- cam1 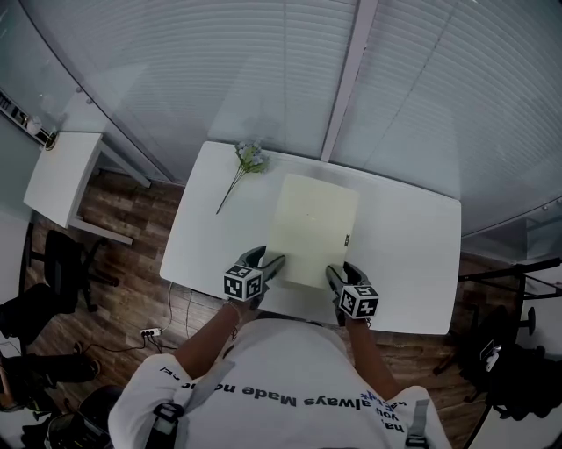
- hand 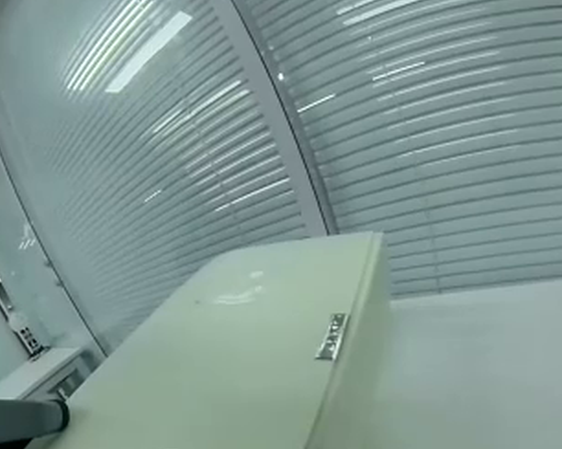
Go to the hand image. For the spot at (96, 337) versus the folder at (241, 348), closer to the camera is the folder at (241, 348).
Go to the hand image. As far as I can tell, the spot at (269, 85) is 17.2 inches from the camera.
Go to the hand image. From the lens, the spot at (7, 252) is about 44.0 inches away.
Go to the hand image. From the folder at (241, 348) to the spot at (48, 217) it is 42.6 inches.
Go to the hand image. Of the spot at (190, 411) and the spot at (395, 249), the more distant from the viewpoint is the spot at (395, 249).
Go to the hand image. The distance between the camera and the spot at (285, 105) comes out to 17.5 inches.
